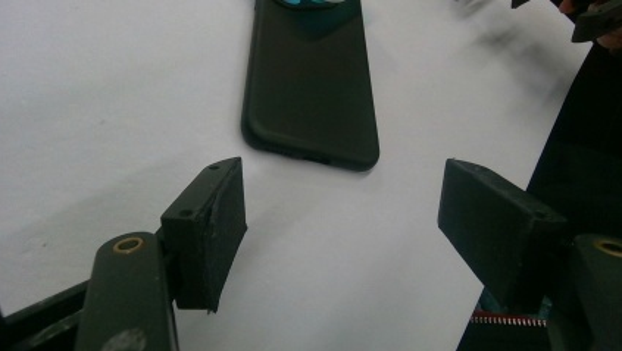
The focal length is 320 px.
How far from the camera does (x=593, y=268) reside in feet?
0.189

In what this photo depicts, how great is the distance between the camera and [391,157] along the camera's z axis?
0.196 metres

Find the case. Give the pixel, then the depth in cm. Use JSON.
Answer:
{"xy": [311, 81], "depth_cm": 18.2}

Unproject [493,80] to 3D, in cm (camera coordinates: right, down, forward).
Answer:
(16.9, -8.8, 29.4)

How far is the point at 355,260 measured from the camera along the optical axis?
0.156 m

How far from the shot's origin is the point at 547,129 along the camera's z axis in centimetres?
29.5

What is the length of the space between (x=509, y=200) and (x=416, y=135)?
0.146 meters

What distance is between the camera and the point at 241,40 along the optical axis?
0.619 ft

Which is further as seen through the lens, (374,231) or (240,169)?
(374,231)

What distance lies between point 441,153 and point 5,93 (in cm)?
23.0

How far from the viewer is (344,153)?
6.67 inches

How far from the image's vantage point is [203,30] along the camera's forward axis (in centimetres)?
18.0

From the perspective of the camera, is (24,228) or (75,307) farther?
(24,228)

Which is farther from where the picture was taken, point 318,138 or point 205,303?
point 318,138

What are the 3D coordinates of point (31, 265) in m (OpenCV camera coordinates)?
(-0.094, 0.030, 0.106)

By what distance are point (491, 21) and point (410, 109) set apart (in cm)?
21.7

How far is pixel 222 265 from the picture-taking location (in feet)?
0.272
